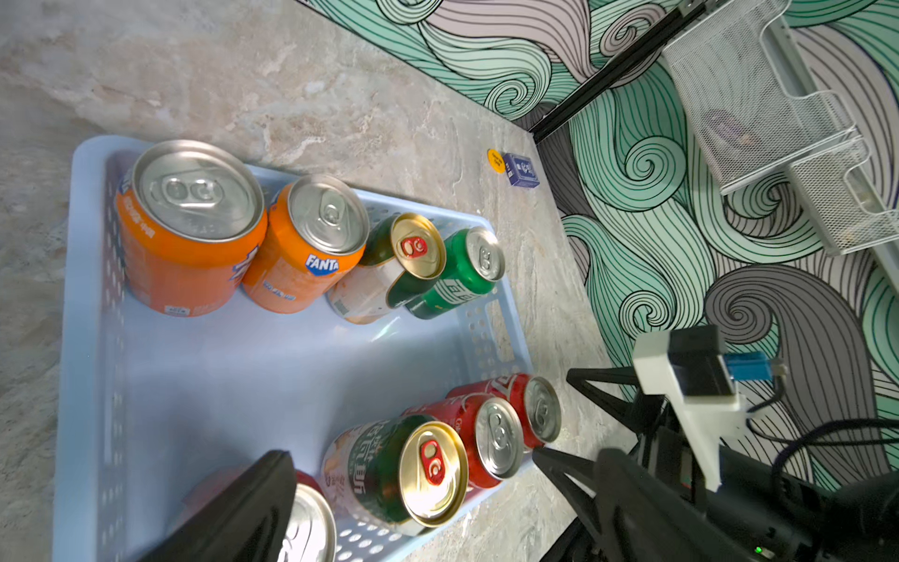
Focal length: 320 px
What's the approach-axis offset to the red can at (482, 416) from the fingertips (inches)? 4.2
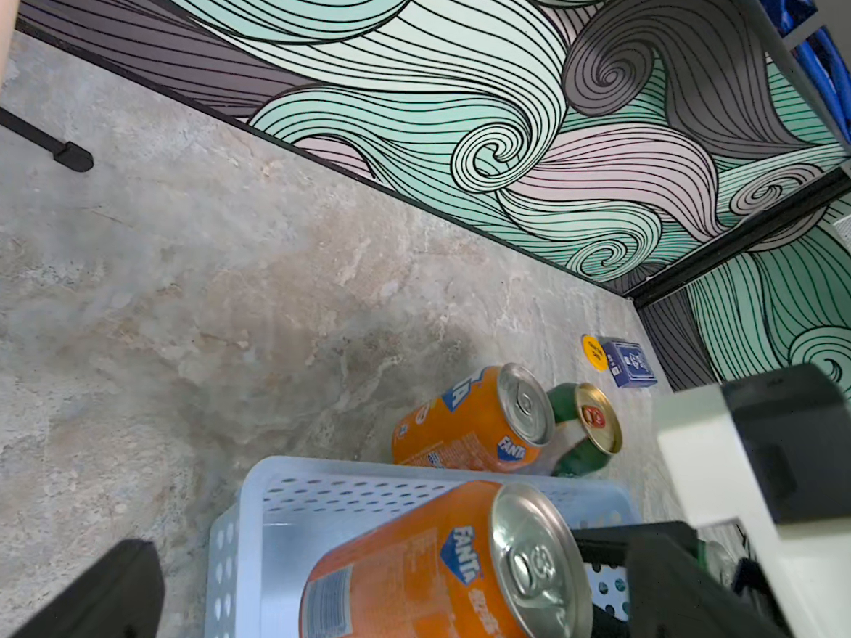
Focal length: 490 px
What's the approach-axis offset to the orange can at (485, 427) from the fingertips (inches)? 7.0
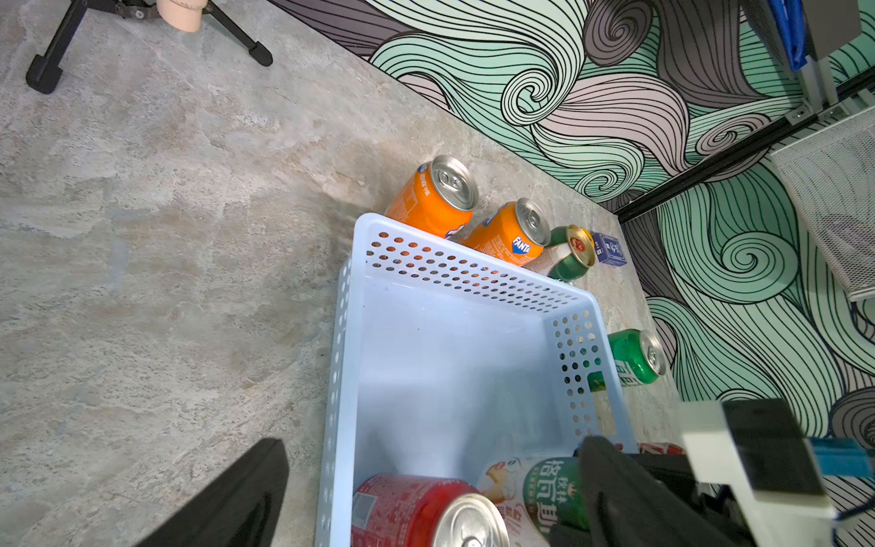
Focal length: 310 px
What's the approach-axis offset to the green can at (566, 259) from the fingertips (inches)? 10.5
